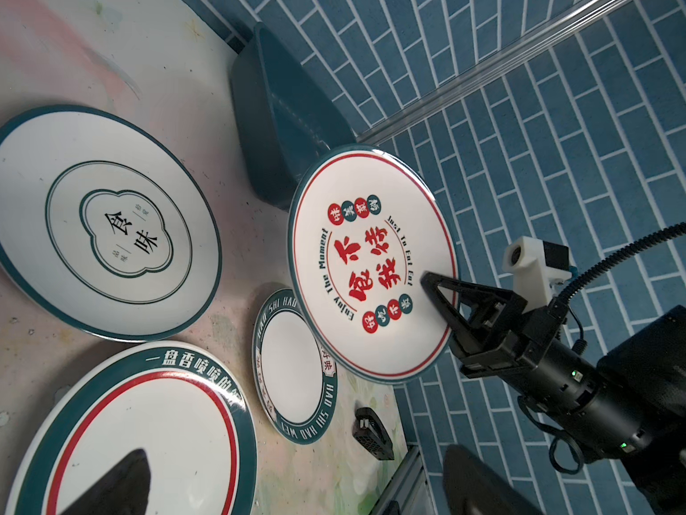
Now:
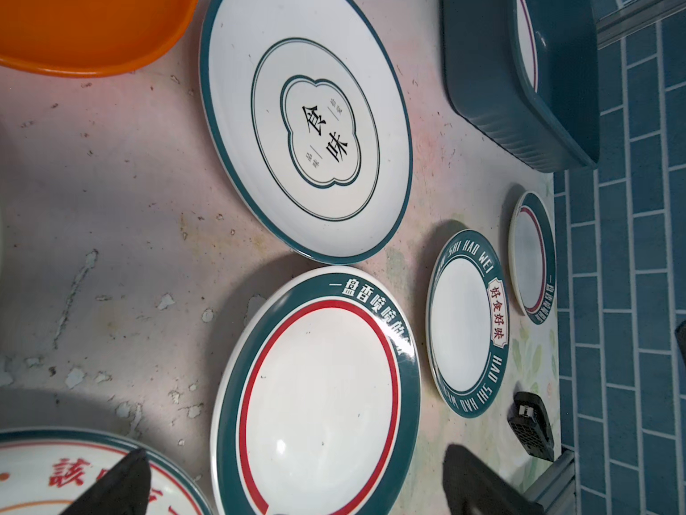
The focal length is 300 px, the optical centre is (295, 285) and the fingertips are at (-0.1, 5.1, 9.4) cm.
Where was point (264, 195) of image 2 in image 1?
[62, 293]
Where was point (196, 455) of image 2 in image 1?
out of view
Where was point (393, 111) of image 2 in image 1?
[197, 206]
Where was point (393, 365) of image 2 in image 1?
[227, 416]
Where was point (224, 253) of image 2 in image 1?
[21, 354]
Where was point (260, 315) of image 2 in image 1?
[61, 407]
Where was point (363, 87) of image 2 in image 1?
[168, 191]
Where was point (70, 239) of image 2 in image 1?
out of view
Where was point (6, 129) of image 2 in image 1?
out of view
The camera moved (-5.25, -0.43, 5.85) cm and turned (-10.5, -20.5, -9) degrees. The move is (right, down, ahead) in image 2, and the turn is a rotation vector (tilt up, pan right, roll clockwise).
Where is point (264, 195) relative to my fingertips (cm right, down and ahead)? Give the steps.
Match in image 1: (62, 293)
Lens distortion: small
Without the rotation = (62, 293) rotated by (10.5, 20.5, 9) degrees = (204, 217)
Parallax in x = 204 - 264 = -60 px
Pixels from centre = 204 - 295 = -91 px
Depth = (focal length · move right - pixels from centre · move ahead) / parallax = (300 · (-5.25) - (-91) · 5.85) / (-60) = (-1575 - (-532.35)) / (-60) = -1042.65 / (-60) = 17.4 cm
Right of the camera ≈ -1.8 cm
Down from the camera ≈ -4.9 cm
From the fingertips = (right, down, depth) - fingertips = (-1.8, -4.9, 17.4) - (-0.1, 5.1, 9.4) = (-1.7, -10.0, 8.0) cm
Between the fingers? no
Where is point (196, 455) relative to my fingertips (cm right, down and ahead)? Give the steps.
Match in image 1: out of view, so can't triangulate
Estimated depth ≈ 16.3 cm
Right of the camera ≈ -5.4 cm
Down from the camera ≈ 8.6 cm
From the fingertips = (right, down, depth) - fingertips = (-5.4, 8.6, 16.3) - (-0.1, 5.1, 9.4) = (-5.3, 3.5, 6.9) cm
Between the fingers? no
